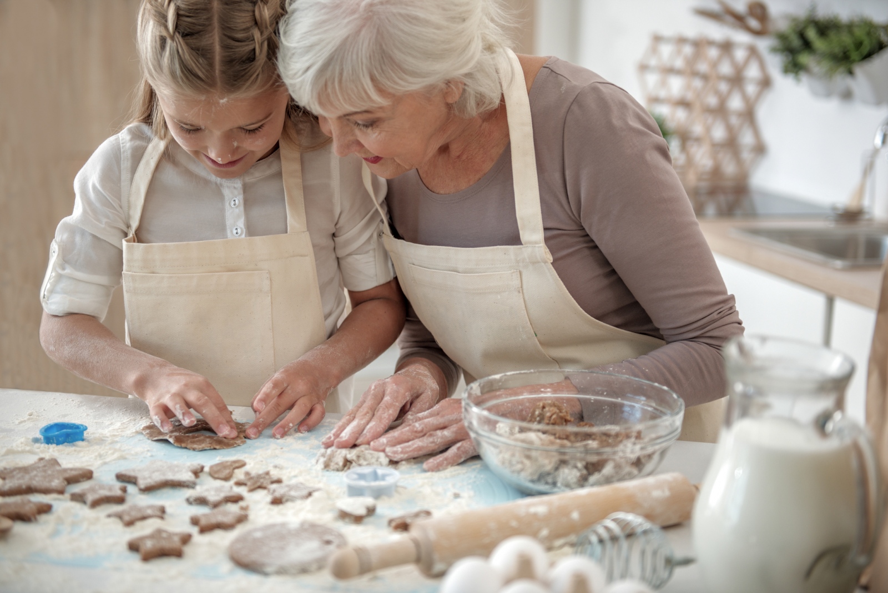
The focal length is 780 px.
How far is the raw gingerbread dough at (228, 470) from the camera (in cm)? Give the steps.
Edges: (208, 468), (246, 464)
Real size ~ 5.1 cm
Size in pixels = sqrt((246 - 208)**2 + (468 - 464)**2) = 38 px
Depth = focal length * real size / size in pixels = 780 * 5.1 / 38 = 104.7 cm
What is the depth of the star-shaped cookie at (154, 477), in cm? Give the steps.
Edges: (115, 476), (202, 470)
Real size ~ 11.4 cm
Size in pixels = sqrt((202 - 115)**2 + (476 - 470)**2) = 87 px
Depth = focal length * real size / size in pixels = 780 * 11.4 / 87 = 102.2 cm
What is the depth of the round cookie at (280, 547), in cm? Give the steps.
Edges: (227, 548), (346, 544)
Real size ~ 13.0 cm
Size in pixels = sqrt((346 - 227)**2 + (548 - 544)**2) = 119 px
Depth = focal length * real size / size in pixels = 780 * 13.0 / 119 = 85.2 cm
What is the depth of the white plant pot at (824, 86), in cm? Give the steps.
Edges: (807, 85), (850, 86)
Real size ~ 15.7 cm
Size in pixels = sqrt((850 - 807)**2 + (86 - 85)**2) = 43 px
Depth = focal length * real size / size in pixels = 780 * 15.7 / 43 = 284.8 cm
